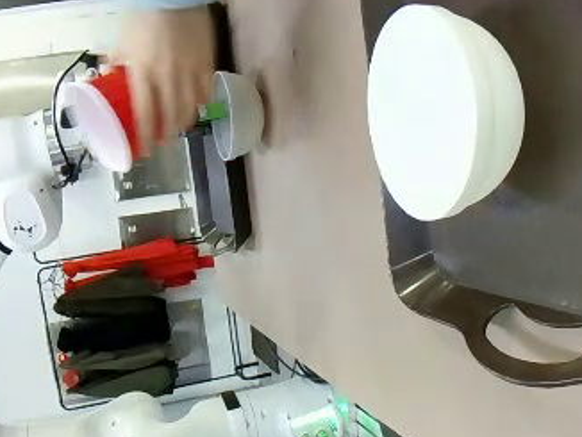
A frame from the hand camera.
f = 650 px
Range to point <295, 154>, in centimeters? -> 70.5
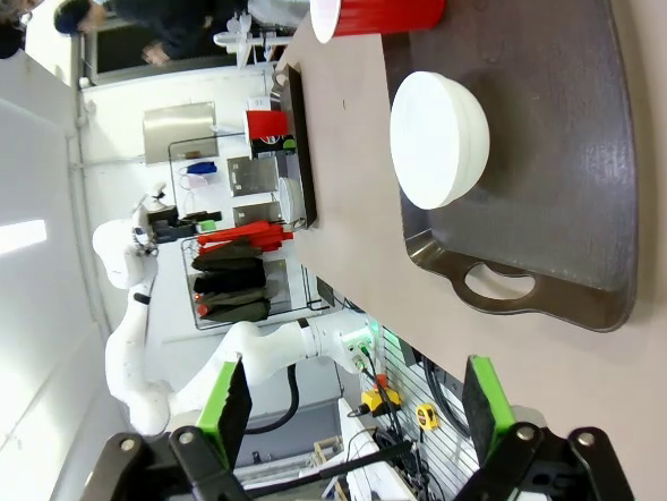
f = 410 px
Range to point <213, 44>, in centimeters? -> 393.0
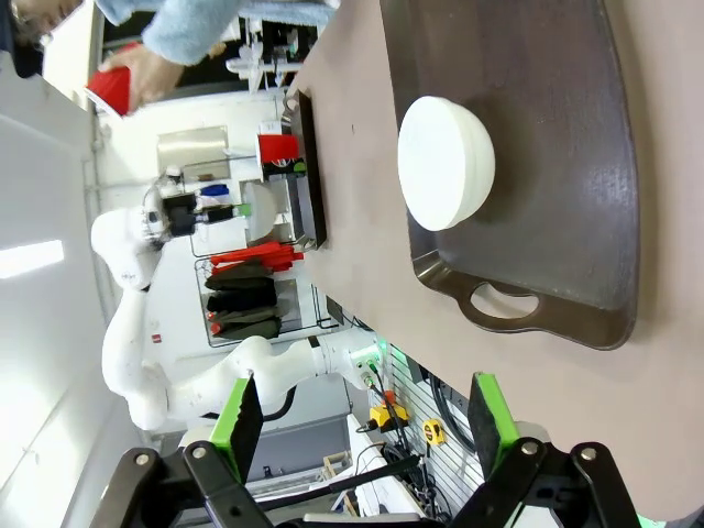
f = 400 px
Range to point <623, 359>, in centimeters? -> 22.3
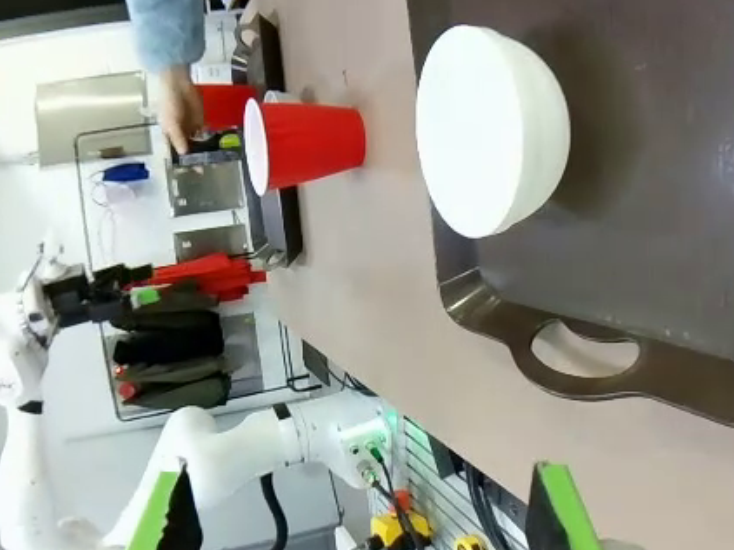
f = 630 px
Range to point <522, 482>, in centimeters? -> 43.1
